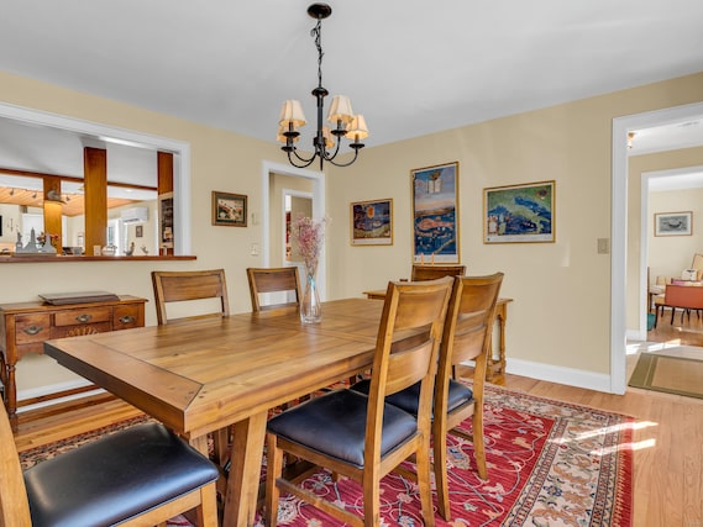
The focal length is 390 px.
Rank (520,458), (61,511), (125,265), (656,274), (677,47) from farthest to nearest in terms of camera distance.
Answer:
(656,274), (125,265), (677,47), (520,458), (61,511)

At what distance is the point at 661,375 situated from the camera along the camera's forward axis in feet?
11.7

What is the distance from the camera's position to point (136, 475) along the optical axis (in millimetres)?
1013

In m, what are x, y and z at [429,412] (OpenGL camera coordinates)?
(0.29, -0.55, -1.47)

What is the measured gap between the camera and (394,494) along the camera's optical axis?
1763mm

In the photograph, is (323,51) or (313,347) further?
(323,51)

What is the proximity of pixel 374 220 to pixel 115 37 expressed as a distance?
9.63ft

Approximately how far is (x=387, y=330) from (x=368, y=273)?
11.2 feet

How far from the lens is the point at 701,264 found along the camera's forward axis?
7125 mm

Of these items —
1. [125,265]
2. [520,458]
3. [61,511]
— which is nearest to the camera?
[61,511]

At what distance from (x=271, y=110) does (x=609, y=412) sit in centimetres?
342

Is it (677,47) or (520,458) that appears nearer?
(520,458)

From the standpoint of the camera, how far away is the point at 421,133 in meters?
4.06

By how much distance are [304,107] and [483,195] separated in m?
1.83

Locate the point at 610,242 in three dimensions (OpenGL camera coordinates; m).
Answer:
(2.01, 0.16, -3.15)

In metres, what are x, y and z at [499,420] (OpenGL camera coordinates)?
(0.95, -1.01, -2.57)

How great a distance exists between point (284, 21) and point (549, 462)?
8.81ft

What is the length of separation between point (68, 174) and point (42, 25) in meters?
4.59

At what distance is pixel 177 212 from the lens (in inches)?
139

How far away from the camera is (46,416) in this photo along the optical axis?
2.50 meters

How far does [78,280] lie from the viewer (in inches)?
114

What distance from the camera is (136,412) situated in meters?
2.60
